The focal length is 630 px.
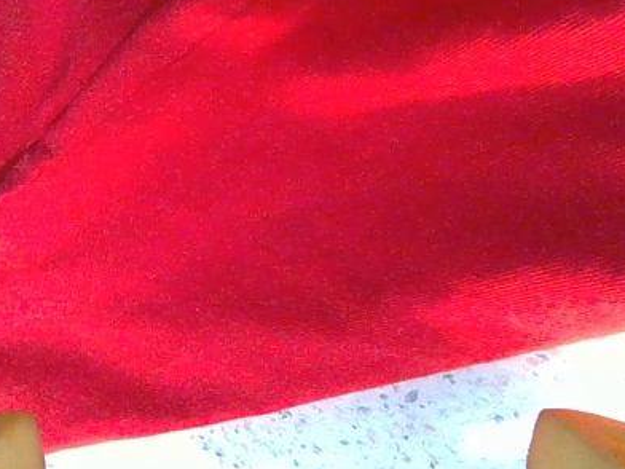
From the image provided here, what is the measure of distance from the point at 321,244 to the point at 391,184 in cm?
2.5

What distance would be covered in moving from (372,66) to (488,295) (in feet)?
0.162

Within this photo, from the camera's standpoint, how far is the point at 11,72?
200 millimetres

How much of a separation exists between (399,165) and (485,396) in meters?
0.052

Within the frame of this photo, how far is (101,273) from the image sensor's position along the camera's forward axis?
0.205 meters

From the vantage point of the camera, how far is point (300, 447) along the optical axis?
0.180 m

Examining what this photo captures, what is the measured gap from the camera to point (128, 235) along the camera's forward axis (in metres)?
0.189

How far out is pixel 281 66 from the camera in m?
0.133

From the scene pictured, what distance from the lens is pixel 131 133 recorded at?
168 mm

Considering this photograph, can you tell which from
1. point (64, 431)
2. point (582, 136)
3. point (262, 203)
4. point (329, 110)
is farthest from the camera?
point (64, 431)

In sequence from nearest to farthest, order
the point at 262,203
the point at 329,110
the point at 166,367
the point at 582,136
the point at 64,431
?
the point at 582,136
the point at 329,110
the point at 262,203
the point at 166,367
the point at 64,431

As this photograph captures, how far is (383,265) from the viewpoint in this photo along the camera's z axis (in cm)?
13.6

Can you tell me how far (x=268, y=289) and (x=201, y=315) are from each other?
0.030 metres

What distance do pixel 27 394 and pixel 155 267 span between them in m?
0.116

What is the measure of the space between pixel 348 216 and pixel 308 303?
0.027 metres

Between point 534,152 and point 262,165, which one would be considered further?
point 262,165

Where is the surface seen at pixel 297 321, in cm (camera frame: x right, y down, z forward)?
(-0.4, 2.2, 15.7)

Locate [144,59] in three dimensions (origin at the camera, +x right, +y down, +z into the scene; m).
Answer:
(-0.041, -0.042, 0.147)

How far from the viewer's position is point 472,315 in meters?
0.125

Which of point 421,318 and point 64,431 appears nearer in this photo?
point 421,318

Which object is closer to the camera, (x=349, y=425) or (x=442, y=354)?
(x=442, y=354)

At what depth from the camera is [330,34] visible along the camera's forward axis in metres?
0.123

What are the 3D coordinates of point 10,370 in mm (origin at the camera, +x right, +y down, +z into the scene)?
(-129, 58, 261)
